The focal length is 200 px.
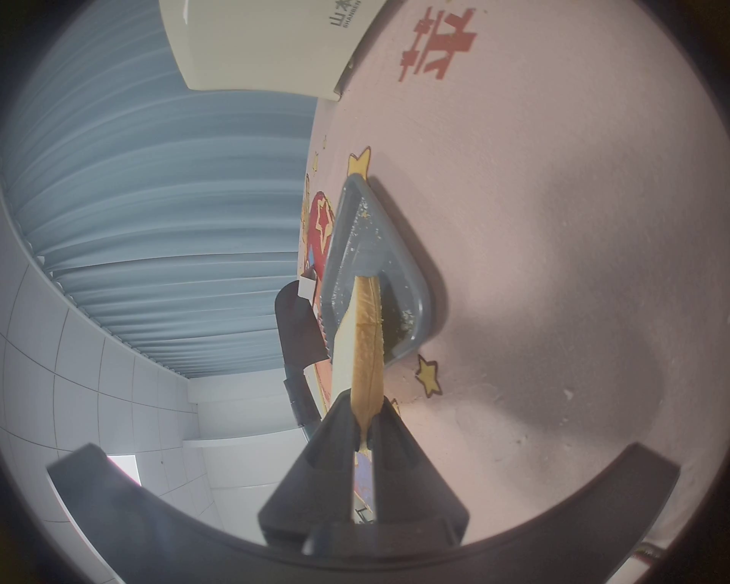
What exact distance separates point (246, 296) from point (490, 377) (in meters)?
1.688

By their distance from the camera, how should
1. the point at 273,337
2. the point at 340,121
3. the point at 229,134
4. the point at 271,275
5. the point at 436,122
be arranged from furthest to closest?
the point at 273,337 → the point at 271,275 → the point at 229,134 → the point at 340,121 → the point at 436,122

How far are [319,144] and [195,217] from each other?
3.109 ft

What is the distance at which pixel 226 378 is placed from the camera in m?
3.063

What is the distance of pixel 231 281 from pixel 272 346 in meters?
1.562

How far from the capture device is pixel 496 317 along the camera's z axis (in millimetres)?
54

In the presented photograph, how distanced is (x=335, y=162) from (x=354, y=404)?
215mm

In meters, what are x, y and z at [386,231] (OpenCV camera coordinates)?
(0.009, -0.026, 0.085)

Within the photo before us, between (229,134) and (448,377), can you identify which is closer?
(448,377)

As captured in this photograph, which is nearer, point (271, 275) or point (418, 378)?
point (418, 378)

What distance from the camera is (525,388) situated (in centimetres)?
4.4

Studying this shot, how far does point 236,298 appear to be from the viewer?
1.398 metres

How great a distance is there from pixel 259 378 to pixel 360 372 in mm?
4120

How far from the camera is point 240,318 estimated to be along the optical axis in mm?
1668

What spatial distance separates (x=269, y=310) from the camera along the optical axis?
170.6 cm

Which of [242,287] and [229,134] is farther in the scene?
[242,287]

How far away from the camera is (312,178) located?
1.018 feet

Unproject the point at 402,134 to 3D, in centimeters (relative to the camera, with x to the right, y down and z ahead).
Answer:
(1.9, -8.0, 8.3)

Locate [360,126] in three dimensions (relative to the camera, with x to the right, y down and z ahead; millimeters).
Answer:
(-3, -126, 124)

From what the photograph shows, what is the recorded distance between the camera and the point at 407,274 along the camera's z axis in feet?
0.251

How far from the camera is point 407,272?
0.076m

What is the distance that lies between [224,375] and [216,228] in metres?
3.459

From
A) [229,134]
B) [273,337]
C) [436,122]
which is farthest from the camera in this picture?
[273,337]
